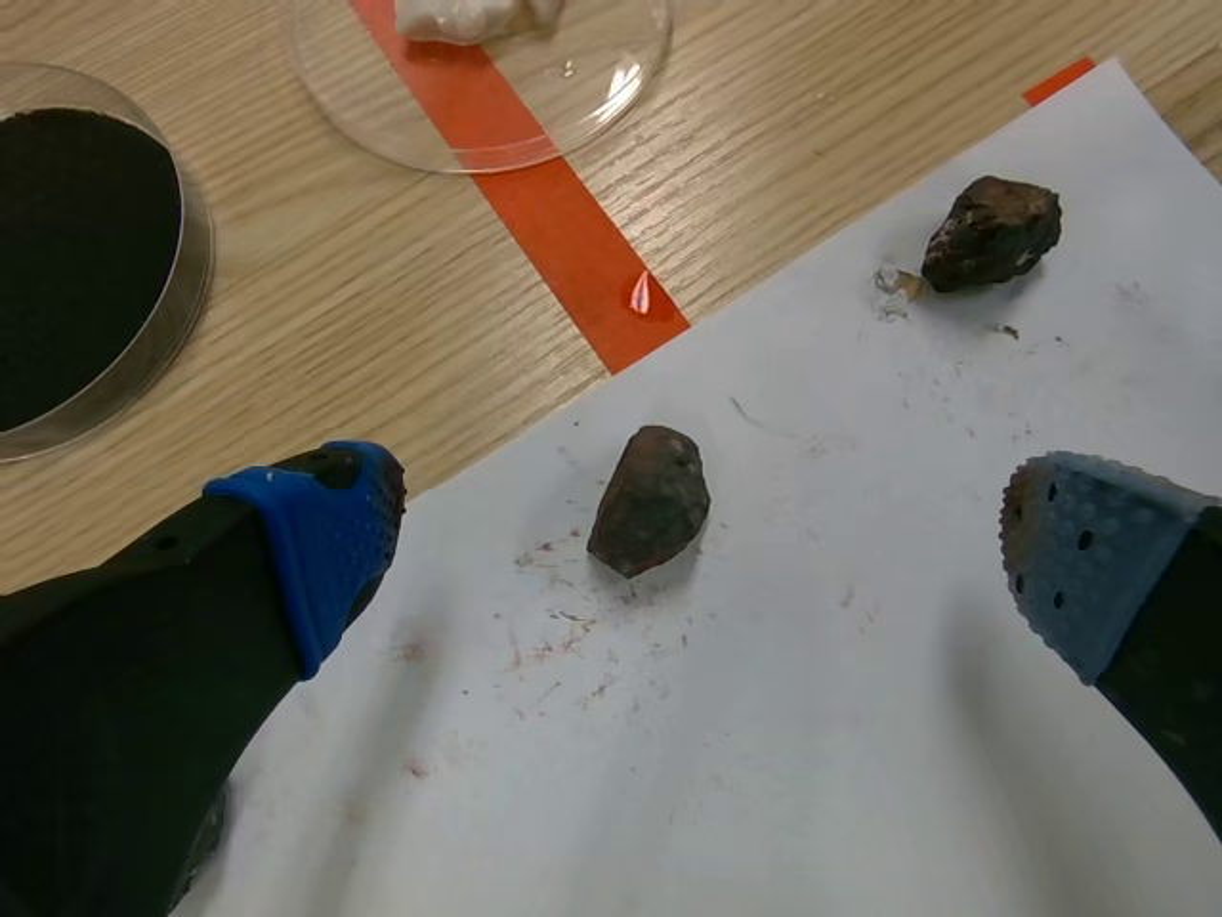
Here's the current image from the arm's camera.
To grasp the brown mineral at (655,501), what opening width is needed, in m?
~0.018 metres
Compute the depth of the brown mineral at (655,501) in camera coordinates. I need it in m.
~0.128 metres
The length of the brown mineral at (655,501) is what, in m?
~0.028 metres
